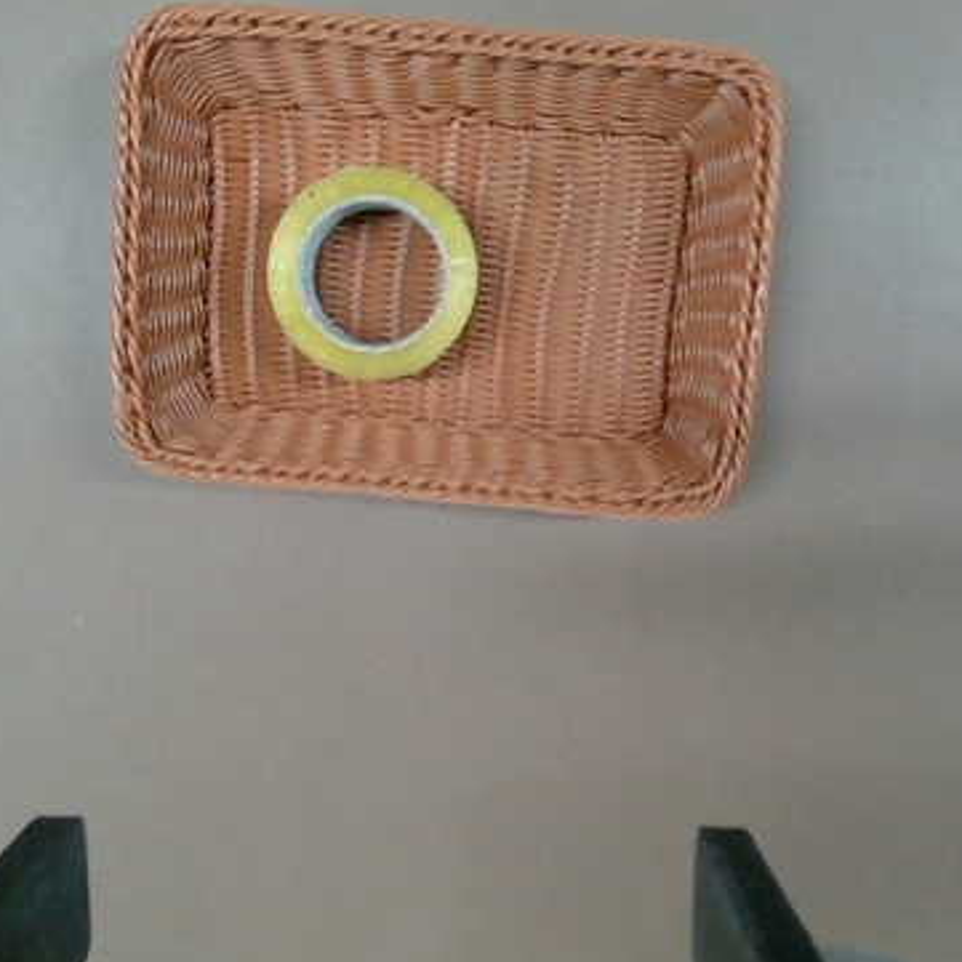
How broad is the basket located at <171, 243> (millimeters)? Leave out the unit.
349
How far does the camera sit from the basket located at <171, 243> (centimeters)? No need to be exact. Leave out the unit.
58
